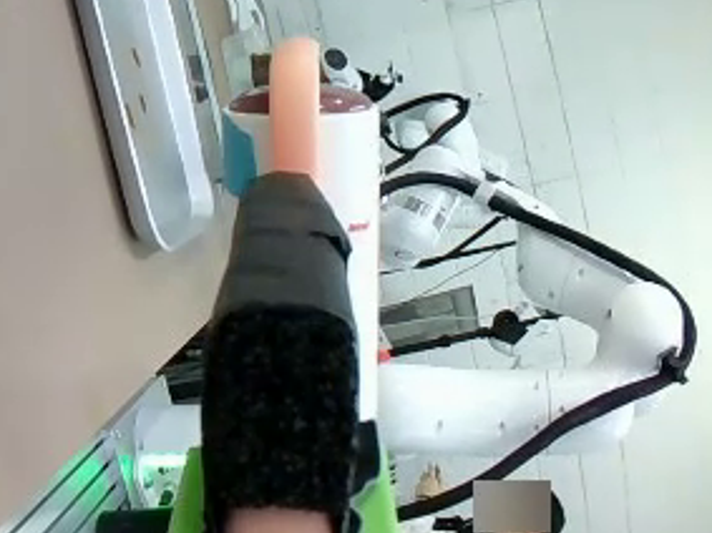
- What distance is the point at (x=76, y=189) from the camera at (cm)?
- That's 78.2 cm.
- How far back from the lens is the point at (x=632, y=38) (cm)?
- Roughly 370.4 cm.
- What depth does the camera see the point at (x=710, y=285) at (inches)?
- Roughly 151.3 in.
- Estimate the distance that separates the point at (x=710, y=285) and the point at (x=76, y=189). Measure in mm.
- Best guess: 3565 mm.
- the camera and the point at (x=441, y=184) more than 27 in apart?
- yes
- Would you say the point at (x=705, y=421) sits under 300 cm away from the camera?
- no
